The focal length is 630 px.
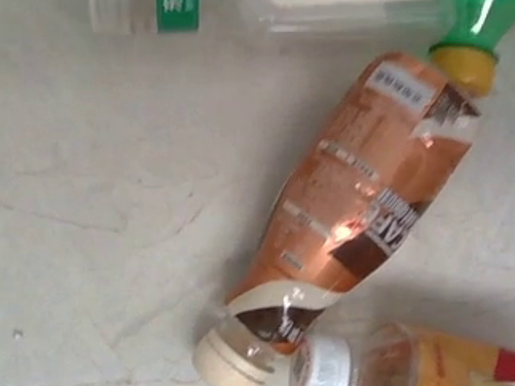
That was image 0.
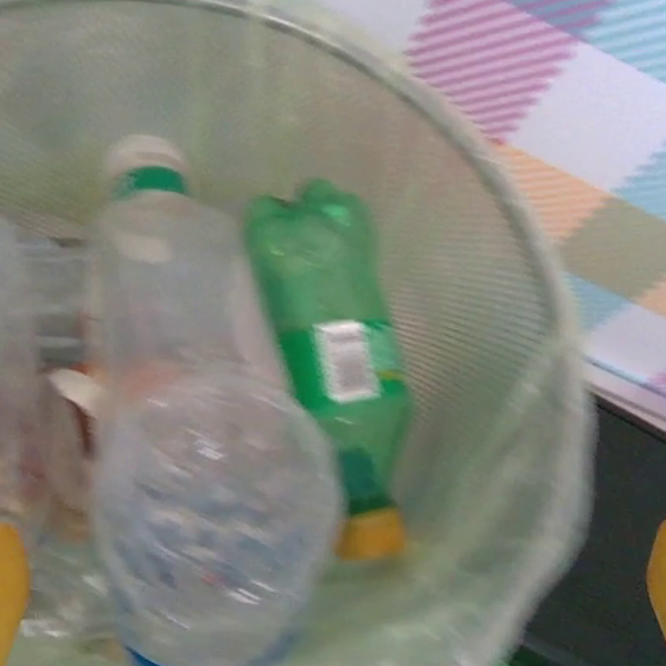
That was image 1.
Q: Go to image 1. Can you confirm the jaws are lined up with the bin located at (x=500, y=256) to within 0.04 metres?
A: nope
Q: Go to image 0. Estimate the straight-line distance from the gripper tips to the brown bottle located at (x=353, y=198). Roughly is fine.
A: Something like 0.17 metres.
